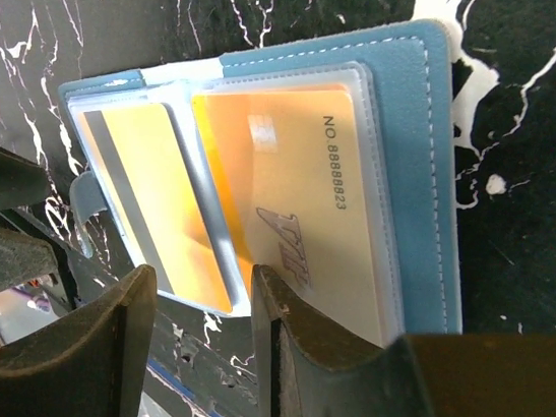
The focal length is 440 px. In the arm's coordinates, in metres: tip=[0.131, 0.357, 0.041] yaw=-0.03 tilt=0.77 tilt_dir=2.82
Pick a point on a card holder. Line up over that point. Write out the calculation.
Card holder: pixel (259, 158)
Where the gripper would land: (227, 252)
Gap right in the picture ≈ 0.012 m
Gap up in the picture ≈ 0.042 m
Picture right, in the arm's axes = (cos(yaw), sin(yaw)) = (cos(-0.03), sin(-0.03)) = (1.000, -0.030)
Picture up, in the arm's axes = (-sin(yaw), cos(yaw)) = (0.030, 1.000)
Move = gap right · picture right + gap up · picture up = 0.012 · (1.000, -0.030) + 0.042 · (0.030, 1.000) = (0.013, 0.042) m
Goal = tip + move = (0.131, 0.357) + (0.013, 0.042) = (0.144, 0.399) m
Distance to move = √(0.013² + 0.042²) = 0.044 m
Lined up before moving (within 0.02 m)? 0.044 ≥ 0.02, so no
